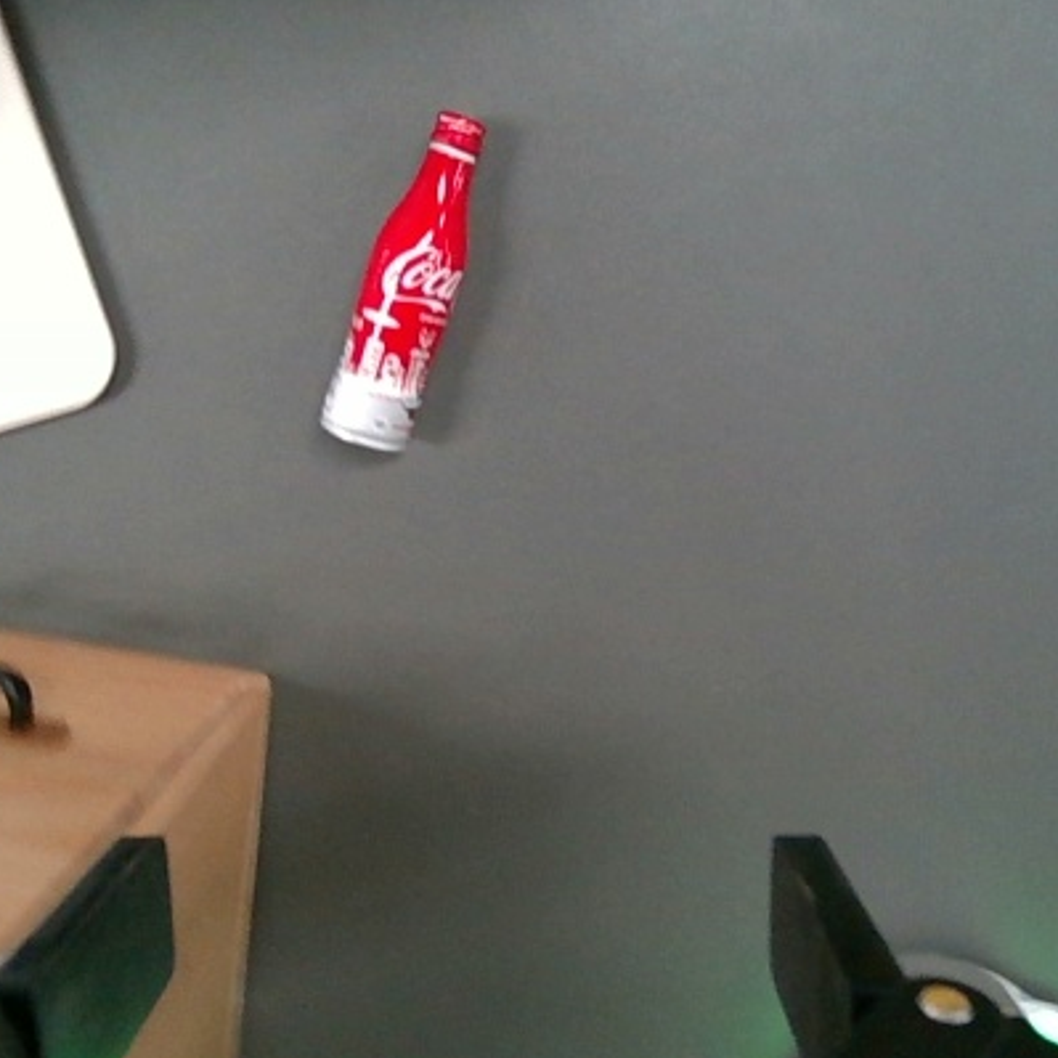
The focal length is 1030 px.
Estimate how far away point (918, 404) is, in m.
0.602
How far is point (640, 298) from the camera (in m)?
0.595
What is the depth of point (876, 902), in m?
0.672
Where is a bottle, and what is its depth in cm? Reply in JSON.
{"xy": [414, 271], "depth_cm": 55.0}
